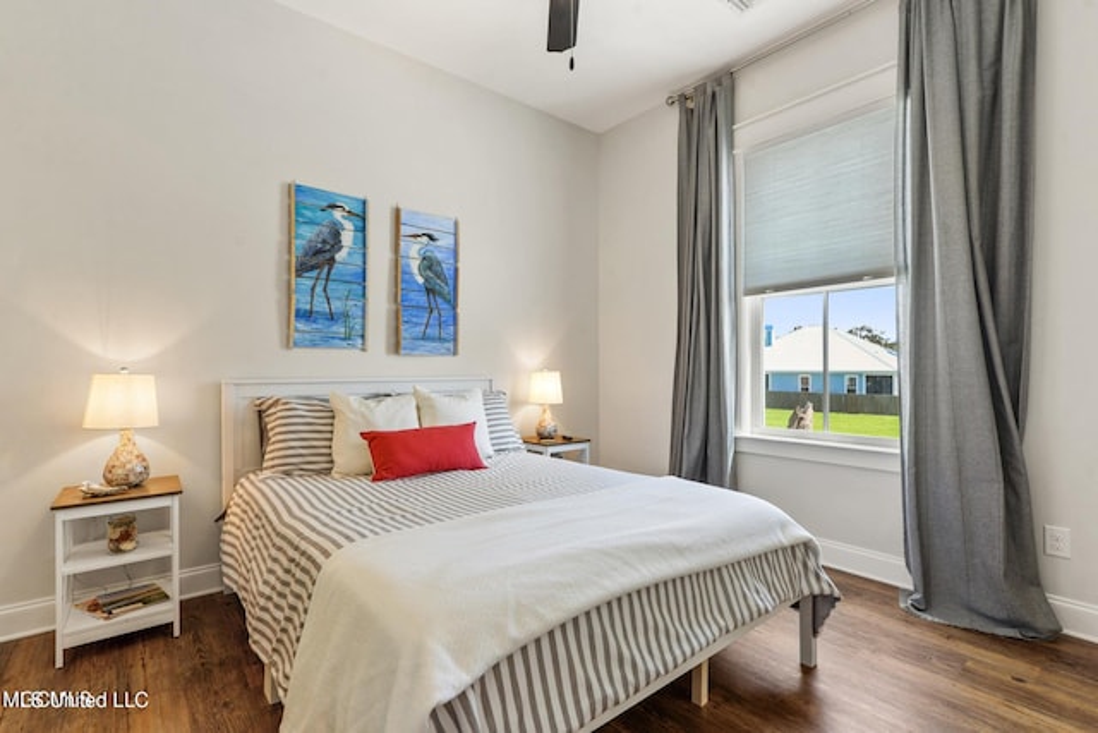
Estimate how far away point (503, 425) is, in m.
3.180
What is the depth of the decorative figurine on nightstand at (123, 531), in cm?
216.4
